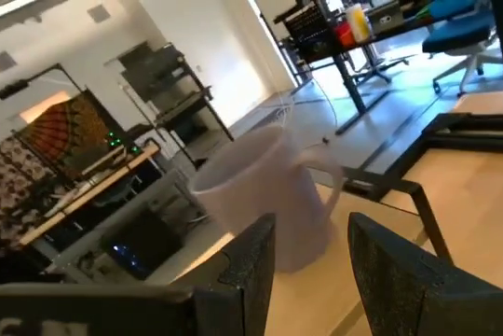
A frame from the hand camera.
- the white mug left-right offset relative to the gripper: Left 30 mm
- jaw tips to the white mug forward along the tool axis: 88 mm
